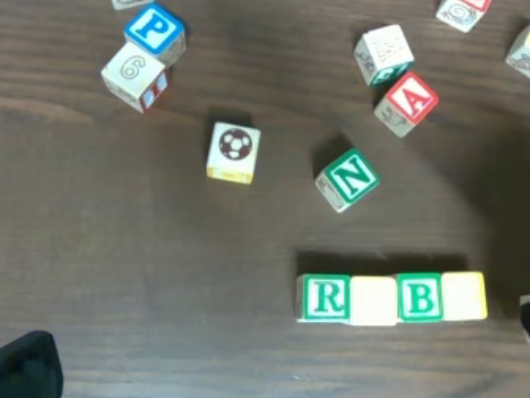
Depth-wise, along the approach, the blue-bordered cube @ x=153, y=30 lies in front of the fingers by 28 cm.
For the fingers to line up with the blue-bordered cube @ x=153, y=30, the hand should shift 10 cm left.
